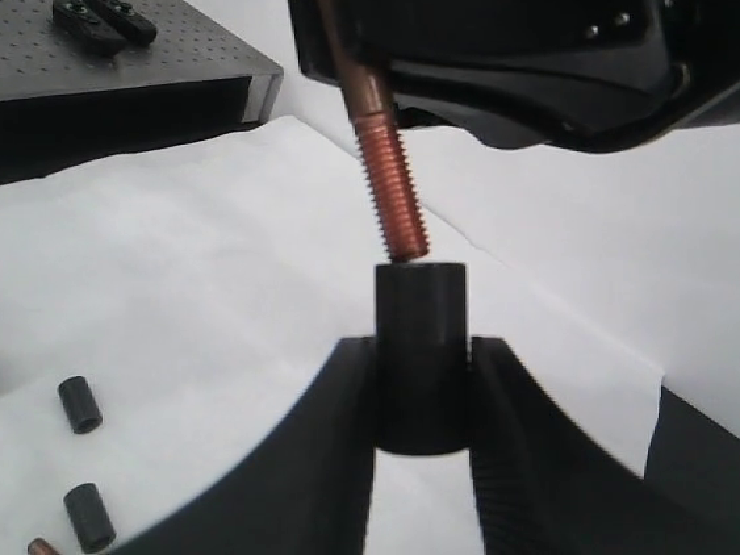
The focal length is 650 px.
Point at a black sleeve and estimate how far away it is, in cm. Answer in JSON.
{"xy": [422, 359], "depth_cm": 11.2}
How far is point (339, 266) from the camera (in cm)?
68.2
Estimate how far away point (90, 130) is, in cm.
67.7
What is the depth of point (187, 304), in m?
0.546
